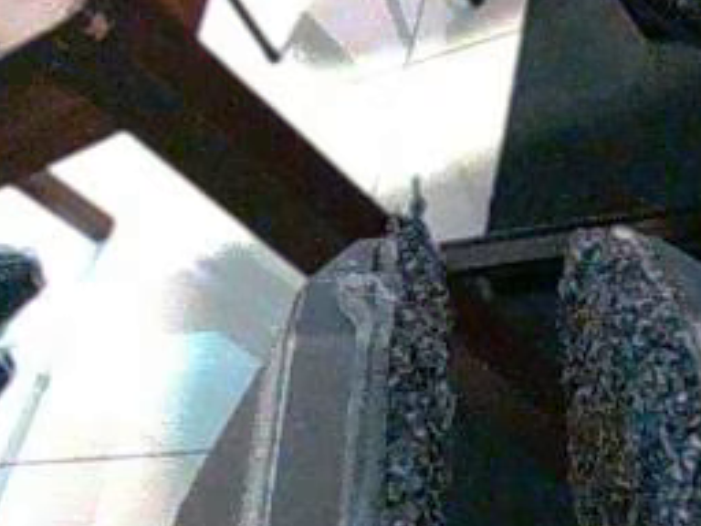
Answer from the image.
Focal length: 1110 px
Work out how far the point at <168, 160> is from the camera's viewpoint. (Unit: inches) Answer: Around 23.1 inches
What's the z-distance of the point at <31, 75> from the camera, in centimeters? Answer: Around 54.7 centimeters
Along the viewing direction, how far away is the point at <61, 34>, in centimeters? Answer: Around 52.5 centimeters
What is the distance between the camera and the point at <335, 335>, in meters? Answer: Around 0.084 meters
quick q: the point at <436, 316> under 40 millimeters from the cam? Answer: No
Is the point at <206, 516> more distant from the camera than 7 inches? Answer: No
